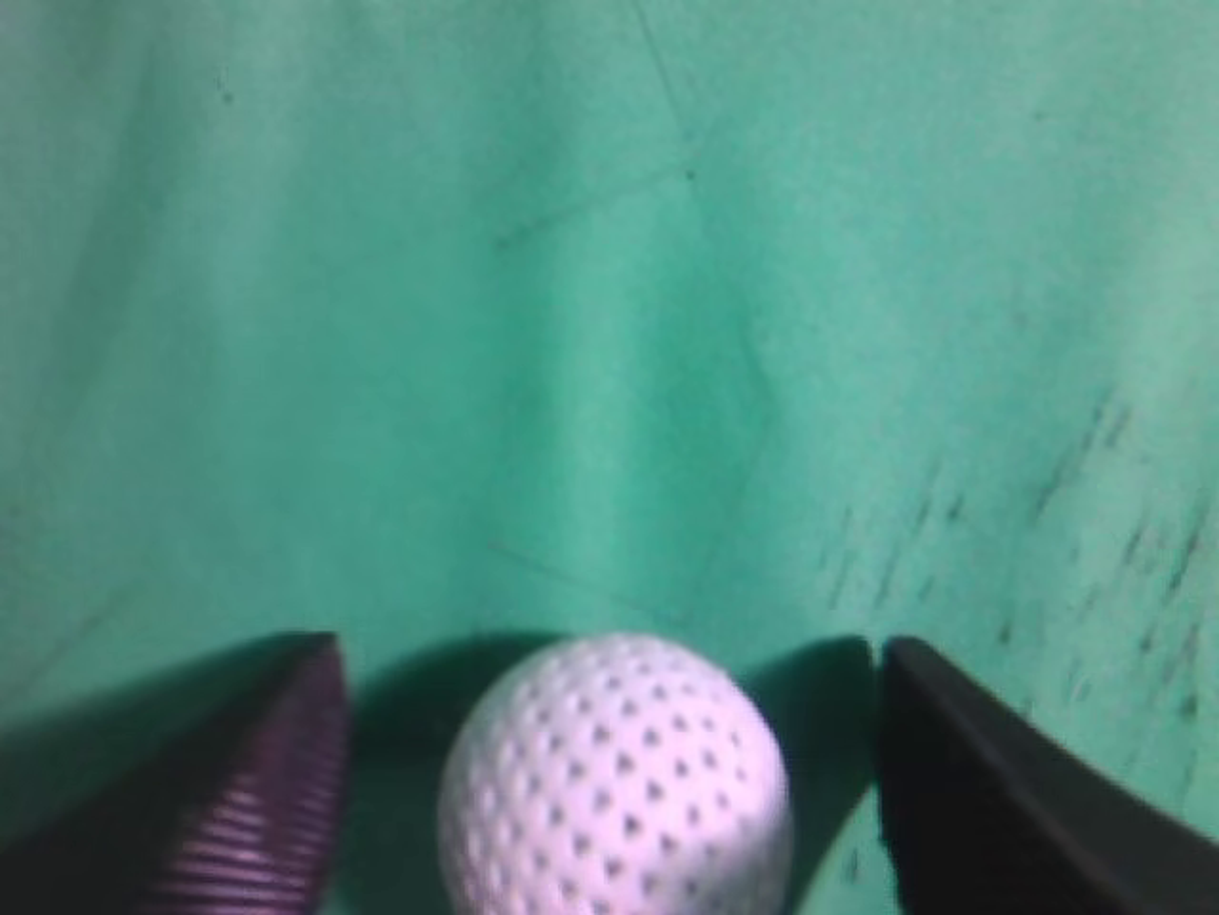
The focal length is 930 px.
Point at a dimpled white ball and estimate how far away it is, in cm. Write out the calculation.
Location: (614, 778)
Edge pixels: (442, 773), (787, 773)
Size in the image = 787 - 442 = 345 px
Physical size ~ 3.9 cm
Distance from the camera = focal length * physical size / size in the image = 930 * 3.9 / 345 = 10.5 cm
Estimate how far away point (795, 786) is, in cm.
13.3
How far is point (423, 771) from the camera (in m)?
0.132
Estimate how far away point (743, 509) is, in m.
0.133
